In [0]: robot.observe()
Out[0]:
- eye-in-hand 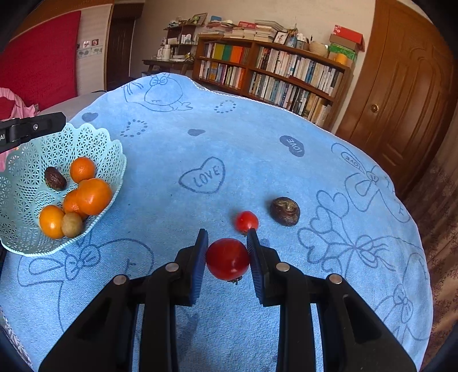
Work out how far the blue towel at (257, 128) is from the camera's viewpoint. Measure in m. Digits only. 0.39
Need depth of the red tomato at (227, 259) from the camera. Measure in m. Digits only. 0.10
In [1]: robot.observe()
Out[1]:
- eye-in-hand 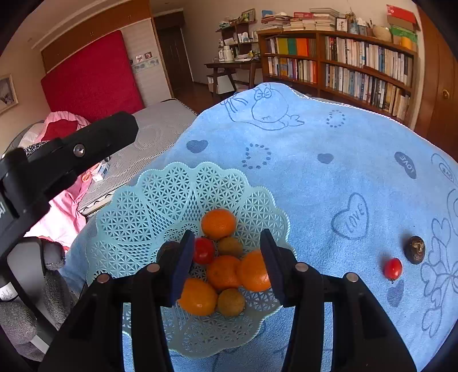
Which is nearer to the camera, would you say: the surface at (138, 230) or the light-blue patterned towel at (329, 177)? surface at (138, 230)
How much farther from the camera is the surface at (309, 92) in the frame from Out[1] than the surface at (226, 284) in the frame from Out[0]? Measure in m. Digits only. 1.21
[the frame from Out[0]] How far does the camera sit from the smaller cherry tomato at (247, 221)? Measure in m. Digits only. 0.19
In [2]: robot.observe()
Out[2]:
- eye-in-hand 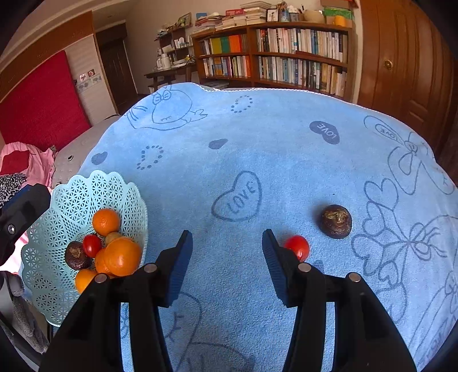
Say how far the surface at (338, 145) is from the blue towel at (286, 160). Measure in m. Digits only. 0.12
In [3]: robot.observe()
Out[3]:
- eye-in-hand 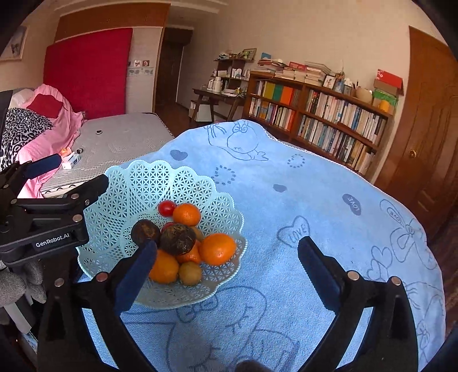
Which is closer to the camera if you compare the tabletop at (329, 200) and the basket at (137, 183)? basket
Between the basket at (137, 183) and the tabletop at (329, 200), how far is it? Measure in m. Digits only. 0.40
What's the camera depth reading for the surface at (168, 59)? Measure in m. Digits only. 4.09
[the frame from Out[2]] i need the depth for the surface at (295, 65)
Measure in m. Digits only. 1.01
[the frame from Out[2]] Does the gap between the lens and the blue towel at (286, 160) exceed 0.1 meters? yes
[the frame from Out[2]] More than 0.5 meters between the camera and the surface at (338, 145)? no
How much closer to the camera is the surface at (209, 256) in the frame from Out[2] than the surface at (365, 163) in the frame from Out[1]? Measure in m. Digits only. 0.08
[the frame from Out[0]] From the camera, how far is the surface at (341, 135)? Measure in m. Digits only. 1.15
